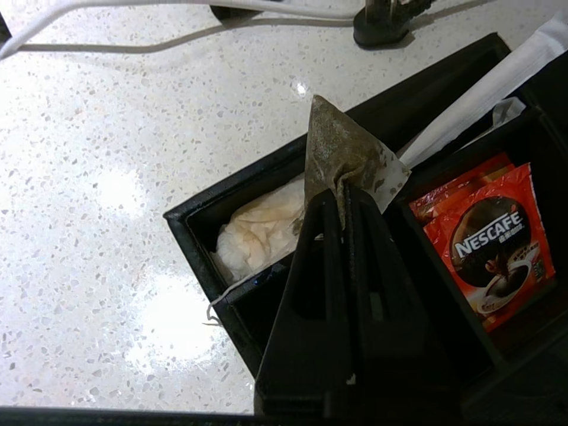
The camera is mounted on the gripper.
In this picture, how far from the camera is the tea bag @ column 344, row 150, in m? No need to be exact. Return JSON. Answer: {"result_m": 0.13}
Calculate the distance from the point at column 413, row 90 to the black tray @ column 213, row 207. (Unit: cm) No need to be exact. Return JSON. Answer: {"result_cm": 10}
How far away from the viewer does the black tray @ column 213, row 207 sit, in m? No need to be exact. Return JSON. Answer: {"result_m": 0.15}
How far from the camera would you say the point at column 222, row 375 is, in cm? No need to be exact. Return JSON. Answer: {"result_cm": 21}
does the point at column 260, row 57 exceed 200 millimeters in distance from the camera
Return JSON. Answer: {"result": true}
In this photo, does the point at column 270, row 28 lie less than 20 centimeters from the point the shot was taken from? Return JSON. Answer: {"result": false}
